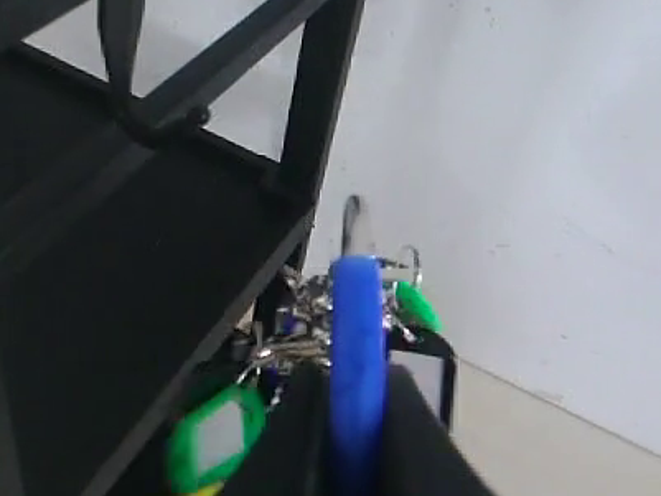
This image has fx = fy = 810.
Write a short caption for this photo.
Keys and tags beside a black rack
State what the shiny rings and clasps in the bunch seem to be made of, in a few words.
Silvery metal
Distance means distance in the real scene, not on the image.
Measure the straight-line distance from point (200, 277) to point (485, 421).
0.274 m
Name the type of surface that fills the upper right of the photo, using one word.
Wall
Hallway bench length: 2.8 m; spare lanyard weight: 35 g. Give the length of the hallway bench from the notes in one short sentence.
The hallway bench is 2.8 m long.
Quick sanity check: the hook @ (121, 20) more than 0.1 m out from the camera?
yes
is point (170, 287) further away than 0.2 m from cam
yes
